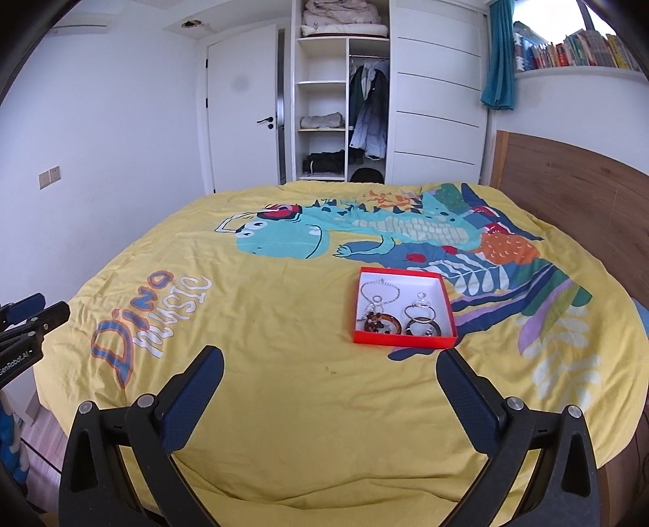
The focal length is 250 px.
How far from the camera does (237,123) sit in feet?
6.308

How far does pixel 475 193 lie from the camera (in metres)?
1.037

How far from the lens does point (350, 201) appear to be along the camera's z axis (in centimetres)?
114.1

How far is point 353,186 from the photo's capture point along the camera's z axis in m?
1.339

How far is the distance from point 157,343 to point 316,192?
1.026 m

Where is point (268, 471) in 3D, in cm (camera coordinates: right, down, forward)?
(-8.6, 27.1, 26.1)

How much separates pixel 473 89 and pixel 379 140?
861mm

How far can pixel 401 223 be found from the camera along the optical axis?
3.022ft

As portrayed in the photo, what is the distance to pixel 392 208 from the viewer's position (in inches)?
41.87

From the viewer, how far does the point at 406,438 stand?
0.303 metres

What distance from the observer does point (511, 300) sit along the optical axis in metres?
0.523

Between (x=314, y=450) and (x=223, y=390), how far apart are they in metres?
0.185

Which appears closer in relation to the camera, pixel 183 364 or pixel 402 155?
pixel 183 364

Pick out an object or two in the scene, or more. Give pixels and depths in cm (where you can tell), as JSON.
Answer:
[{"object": "yellow dinosaur bedspread", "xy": [284, 324], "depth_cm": 51.0}, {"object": "wooden headboard", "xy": [576, 203]}, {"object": "red jewelry box", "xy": [447, 306], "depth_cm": 51.0}, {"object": "open wardrobe", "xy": [341, 101]}, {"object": "white door", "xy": [243, 114], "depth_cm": 185.5}]

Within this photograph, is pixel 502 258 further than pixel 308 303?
Yes

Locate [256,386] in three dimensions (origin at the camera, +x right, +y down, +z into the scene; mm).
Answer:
(-126, 187, 383)

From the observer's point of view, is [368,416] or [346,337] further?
[346,337]

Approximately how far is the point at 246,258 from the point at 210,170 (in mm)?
2159
